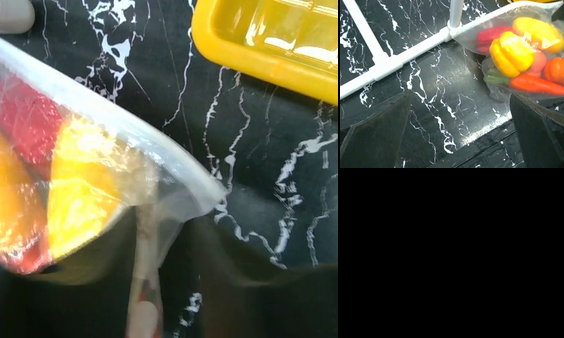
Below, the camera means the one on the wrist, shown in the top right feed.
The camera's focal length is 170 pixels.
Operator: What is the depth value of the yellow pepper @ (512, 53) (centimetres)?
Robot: 31.4 cm.
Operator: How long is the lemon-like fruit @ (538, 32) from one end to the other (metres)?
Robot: 0.115 m.
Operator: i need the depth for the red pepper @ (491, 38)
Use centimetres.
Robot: 36.4 cm.
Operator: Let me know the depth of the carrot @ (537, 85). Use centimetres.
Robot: 35.2 cm.
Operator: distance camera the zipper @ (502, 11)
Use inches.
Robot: 14.0 in.
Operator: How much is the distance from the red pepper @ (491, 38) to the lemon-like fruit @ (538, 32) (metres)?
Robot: 0.099 m.
